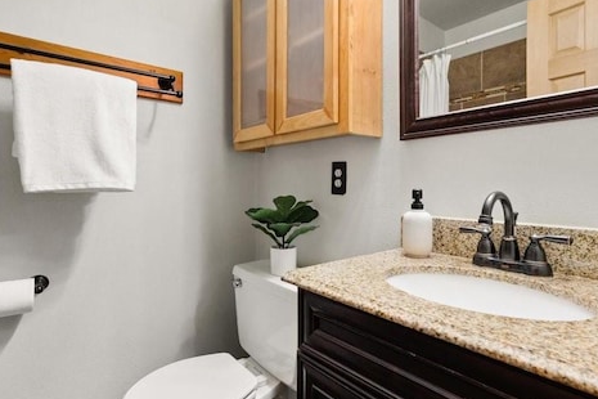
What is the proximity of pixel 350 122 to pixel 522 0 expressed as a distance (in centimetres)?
56

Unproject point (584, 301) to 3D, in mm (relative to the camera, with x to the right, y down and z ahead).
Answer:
(538, 191, 652)

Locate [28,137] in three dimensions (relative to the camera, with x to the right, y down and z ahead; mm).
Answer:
(-853, -199, 1088)

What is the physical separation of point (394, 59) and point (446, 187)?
18.8 inches

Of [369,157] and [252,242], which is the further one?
[252,242]

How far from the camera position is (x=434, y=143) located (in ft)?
3.59

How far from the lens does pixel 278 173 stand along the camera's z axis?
5.62 ft

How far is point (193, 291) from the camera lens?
163 cm

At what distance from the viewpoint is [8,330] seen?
122 centimetres

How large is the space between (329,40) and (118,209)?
3.48 ft

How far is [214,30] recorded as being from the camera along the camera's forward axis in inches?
65.4

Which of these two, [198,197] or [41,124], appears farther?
[198,197]

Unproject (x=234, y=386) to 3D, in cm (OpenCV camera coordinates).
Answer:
(-22, 64, 120)

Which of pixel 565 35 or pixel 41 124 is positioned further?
pixel 41 124

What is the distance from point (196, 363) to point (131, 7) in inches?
57.9

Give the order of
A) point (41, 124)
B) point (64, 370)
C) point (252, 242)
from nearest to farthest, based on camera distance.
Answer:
point (41, 124) < point (64, 370) < point (252, 242)

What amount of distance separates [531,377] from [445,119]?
78 cm

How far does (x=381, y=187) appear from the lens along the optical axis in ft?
4.07

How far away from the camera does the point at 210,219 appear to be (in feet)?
5.51

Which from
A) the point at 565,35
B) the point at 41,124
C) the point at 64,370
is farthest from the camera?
the point at 64,370

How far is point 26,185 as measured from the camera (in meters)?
1.07

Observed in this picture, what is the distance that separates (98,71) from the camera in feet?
4.48

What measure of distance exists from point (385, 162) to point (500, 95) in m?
0.41
